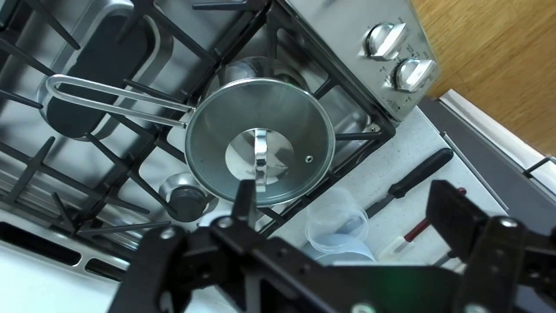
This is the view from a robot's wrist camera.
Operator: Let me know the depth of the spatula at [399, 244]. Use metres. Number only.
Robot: 0.713
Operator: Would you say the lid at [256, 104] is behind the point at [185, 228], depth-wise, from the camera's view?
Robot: no
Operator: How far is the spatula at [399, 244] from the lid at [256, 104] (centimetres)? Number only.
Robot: 53.5
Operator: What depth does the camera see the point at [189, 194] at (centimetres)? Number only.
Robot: 59.1
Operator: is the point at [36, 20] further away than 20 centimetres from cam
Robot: yes
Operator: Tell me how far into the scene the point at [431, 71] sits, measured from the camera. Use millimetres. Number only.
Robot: 470
